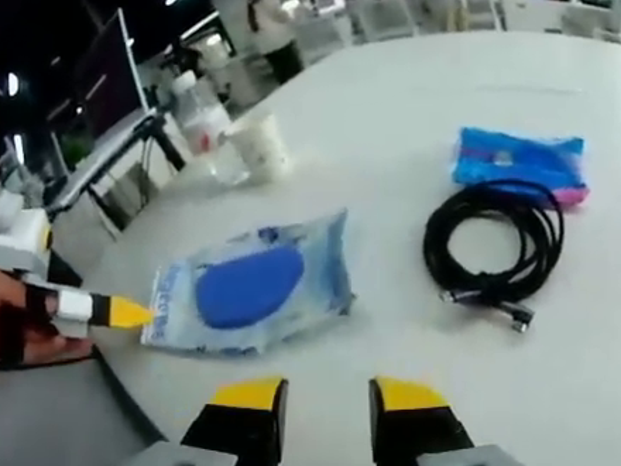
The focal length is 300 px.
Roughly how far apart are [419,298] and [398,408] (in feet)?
0.406

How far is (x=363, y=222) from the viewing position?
26.4 cm

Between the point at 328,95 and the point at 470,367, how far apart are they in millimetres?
579

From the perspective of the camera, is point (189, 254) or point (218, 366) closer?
point (218, 366)

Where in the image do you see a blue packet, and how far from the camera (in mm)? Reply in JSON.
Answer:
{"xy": [518, 160], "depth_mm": 224}

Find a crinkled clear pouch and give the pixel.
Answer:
(257, 283)

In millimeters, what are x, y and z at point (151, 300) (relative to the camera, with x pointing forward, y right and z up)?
(297, -179, -75)

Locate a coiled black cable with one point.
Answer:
(493, 240)

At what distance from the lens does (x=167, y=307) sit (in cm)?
27.2

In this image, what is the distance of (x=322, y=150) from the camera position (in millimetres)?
398

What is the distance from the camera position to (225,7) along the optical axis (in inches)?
128.16

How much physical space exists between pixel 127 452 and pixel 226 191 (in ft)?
1.172

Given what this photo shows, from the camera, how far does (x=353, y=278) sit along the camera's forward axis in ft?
0.733

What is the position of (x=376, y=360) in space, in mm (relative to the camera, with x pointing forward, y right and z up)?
(170, 40, -79)

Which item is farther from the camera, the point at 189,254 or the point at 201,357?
the point at 189,254

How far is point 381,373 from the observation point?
162 mm

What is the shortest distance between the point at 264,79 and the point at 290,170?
12.138 feet

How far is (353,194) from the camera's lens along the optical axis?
0.300 m

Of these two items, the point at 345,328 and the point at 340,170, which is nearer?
the point at 345,328

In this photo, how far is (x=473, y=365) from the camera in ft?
0.465
